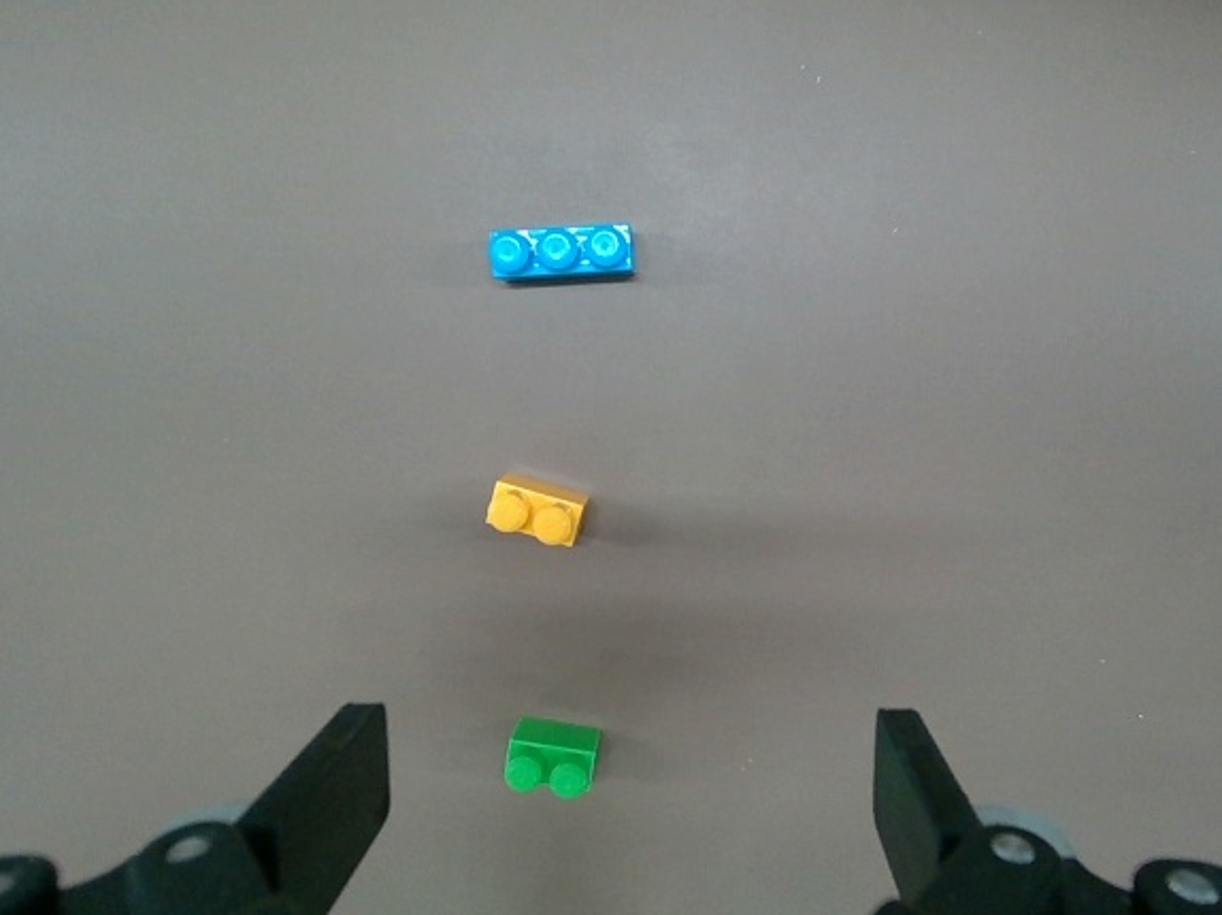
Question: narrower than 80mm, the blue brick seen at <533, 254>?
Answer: yep

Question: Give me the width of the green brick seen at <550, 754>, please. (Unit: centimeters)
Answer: 6.3cm

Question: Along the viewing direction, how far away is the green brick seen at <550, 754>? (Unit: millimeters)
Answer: 585mm

